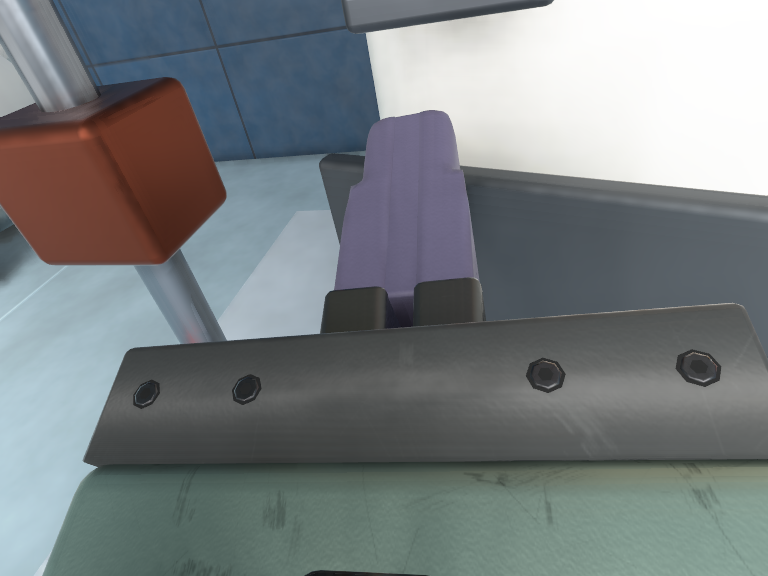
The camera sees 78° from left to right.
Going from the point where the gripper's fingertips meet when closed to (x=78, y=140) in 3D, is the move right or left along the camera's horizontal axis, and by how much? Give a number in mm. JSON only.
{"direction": "left", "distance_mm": 96}

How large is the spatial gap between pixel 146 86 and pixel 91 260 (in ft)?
0.20

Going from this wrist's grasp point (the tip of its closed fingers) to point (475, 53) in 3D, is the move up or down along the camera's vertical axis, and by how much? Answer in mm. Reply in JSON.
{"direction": "up", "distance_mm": 60}

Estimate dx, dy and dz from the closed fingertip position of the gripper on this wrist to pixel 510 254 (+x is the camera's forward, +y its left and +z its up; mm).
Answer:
(22, -30, -21)

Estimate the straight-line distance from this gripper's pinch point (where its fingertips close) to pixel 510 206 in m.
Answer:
0.03

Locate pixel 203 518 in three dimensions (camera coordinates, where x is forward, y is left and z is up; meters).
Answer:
(0.061, 0.023, -0.030)

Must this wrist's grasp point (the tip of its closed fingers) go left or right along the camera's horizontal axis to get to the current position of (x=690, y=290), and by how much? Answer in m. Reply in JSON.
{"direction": "right", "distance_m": 0.071}

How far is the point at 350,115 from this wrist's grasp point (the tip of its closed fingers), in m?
1.05

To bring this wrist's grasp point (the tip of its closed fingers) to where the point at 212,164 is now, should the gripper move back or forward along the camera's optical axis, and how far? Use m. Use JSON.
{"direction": "forward", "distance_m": 0.053}

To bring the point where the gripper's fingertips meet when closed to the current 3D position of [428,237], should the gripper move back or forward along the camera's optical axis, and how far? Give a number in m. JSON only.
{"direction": "back", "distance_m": 0.040}

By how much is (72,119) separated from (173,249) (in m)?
0.05

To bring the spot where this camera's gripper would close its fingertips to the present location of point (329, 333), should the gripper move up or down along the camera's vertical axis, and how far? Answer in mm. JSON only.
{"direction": "down", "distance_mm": 38}

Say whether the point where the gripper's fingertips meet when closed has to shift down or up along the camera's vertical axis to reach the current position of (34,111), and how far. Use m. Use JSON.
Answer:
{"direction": "up", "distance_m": 0.026}

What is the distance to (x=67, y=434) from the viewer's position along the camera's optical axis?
0.58m

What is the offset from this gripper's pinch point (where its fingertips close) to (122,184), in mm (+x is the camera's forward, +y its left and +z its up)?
(13, 88, 0)

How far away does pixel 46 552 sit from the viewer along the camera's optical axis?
458 mm

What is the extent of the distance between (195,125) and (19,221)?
67 mm

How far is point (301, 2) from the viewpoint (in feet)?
3.20

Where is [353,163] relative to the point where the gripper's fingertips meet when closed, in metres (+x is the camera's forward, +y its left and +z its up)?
(0.038, 0.021, 0.013)

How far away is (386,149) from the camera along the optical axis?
10.5cm
